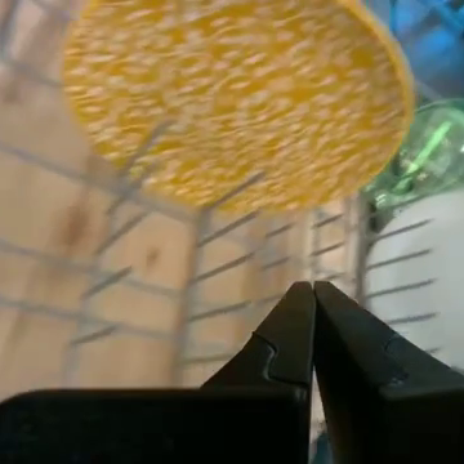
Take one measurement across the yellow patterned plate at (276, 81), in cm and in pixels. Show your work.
Actual size ≈ 21.1 cm
Edges: (71, 105), (413, 105)
Size in pixels = 413 − 71 = 342 px
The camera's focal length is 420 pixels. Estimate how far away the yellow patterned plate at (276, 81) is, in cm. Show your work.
Distance = focal length × actual size ÷ size in pixels = 420 × 21.1 ÷ 342 = 25.9 cm
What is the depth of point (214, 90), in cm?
26.4
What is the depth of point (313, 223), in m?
0.506
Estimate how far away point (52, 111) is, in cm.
34.9
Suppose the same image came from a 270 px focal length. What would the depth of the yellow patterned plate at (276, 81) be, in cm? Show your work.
Distance = focal length × actual size ÷ size in pixels = 270 × 21.1 ÷ 342 = 16.7 cm
